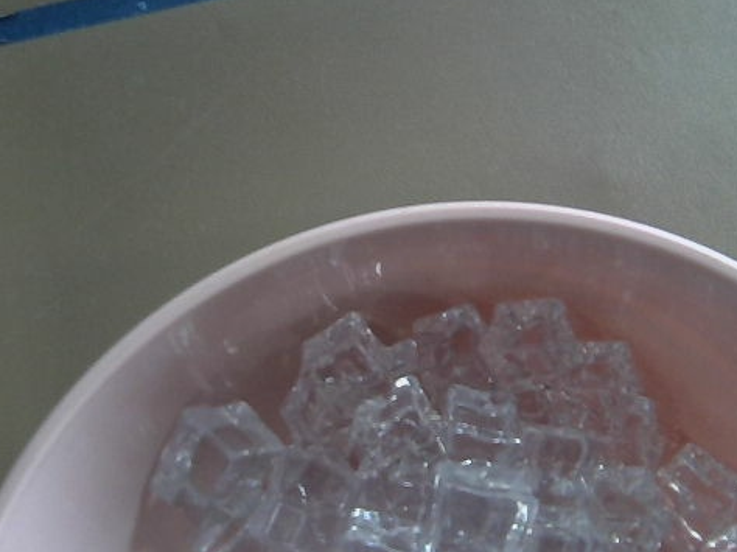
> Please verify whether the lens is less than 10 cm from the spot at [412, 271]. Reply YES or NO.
NO
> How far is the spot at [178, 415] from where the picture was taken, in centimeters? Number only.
18.2
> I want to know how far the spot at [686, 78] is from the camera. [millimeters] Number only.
231
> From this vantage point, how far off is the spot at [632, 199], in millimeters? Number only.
231
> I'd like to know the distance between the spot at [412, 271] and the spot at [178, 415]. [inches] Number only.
2.8
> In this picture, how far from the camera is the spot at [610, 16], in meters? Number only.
0.231
